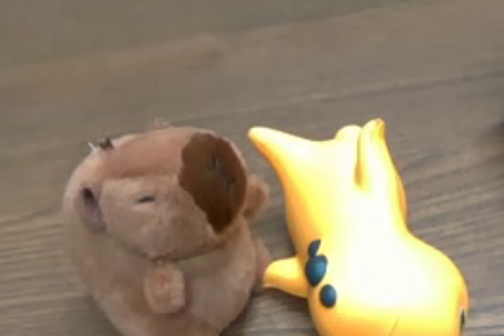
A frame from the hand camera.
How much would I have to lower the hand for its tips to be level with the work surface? 164 mm
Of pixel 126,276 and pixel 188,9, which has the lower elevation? pixel 188,9
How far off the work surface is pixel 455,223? 0 mm
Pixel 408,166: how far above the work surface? 0 mm
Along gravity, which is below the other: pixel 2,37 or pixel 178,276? pixel 2,37
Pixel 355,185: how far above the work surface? 64 mm
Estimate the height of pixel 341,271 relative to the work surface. 60 mm
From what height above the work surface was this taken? 241 mm
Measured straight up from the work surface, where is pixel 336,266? 60 mm
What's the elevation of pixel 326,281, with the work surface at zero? 58 mm
